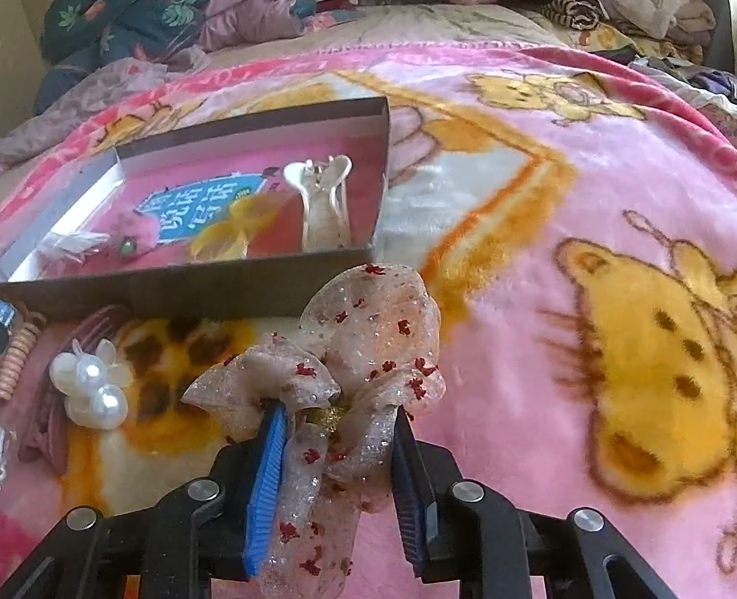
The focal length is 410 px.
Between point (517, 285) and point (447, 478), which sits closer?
point (447, 478)

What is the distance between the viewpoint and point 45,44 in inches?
35.40

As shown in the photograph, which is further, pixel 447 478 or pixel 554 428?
pixel 554 428

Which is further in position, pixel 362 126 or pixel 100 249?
pixel 362 126

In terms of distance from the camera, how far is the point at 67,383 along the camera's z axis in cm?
15.1

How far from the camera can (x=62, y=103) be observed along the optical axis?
818 millimetres

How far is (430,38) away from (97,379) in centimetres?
89.6

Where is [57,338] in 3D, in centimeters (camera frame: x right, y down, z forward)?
(-20.8, 2.5, 21.6)

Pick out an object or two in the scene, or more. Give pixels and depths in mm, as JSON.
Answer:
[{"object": "sheer bow", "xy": [338, 368], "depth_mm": 122}]

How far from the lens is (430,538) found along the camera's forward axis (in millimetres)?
66

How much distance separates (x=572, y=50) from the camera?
502mm

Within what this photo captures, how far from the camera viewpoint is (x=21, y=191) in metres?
0.456

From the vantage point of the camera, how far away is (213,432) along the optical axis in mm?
167

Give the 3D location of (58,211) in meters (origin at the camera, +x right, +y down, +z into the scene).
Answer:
(-0.287, -0.086, 0.295)

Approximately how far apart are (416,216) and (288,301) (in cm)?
10.2

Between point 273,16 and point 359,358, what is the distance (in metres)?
1.236

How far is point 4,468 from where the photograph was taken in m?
0.151

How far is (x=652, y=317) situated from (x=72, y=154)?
0.767 metres
